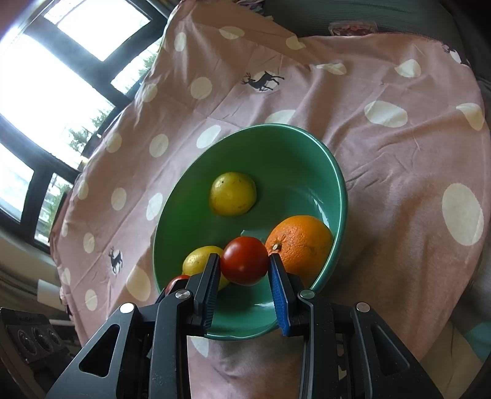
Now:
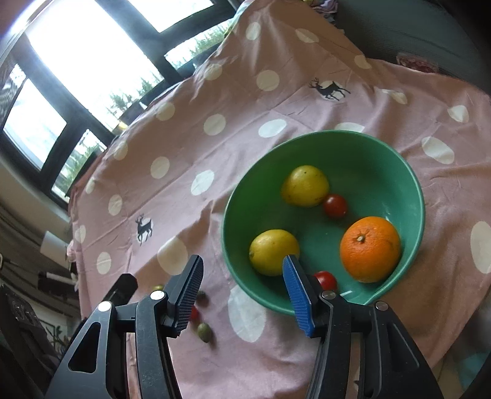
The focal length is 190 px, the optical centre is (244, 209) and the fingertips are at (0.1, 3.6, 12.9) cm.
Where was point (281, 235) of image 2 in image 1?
[206, 253]
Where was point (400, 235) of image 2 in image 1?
[331, 232]
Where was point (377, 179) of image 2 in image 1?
[304, 169]
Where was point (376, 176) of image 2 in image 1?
[302, 166]
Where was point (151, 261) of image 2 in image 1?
[123, 292]
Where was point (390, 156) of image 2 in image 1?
[307, 142]
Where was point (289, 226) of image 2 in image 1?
[221, 238]
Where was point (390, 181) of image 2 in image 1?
[316, 169]
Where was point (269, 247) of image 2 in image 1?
[194, 268]
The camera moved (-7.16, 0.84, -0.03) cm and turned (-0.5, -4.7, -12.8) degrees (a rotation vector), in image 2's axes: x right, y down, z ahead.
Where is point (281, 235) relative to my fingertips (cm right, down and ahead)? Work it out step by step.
Match in image 1: (206, 253)
Lens distortion: small
Without the rotation = (206, 253) rotated by (0.5, 4.7, 12.8) degrees = (213, 243)
Shift in x = 213 − 281 = -68 px
Pixels from centre = 213 − 244 = -31 px
Depth = (focal length × move right − pixels from centre × move ahead) / shift = (190 × (-7.16) − (-31) × (-0.03)) / (-68) = (-1360.4 − 0.93) / (-68) = -1361.33 / (-68) = 20.0 cm
Right of the camera = (x − centre x) × depth / focal length = (281 − 244) × 20.0 / 190 = 3.9 cm
Down from the camera = (y − centre y) × depth / focal length = (235 − 209) × 20.0 / 190 = 2.7 cm
Offset = (right, down, depth) − fingertips = (3.9, 2.7, 20.0) − (0.1, 3.6, 12.9) = (3.8, -0.9, 7.1) cm
Between the fingers? no
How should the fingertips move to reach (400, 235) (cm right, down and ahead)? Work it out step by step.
Match in image 1: (331, 232)
Lens distortion: too large to triangulate
Depth ≈ 13.8 cm
Right of the camera ≈ 15.3 cm
Down from the camera ≈ 2.5 cm
Offset = (right, down, depth) − fingertips = (15.3, 2.5, 13.8) − (0.1, 3.6, 12.9) = (15.2, -1.1, 0.9) cm
Between the fingers? no
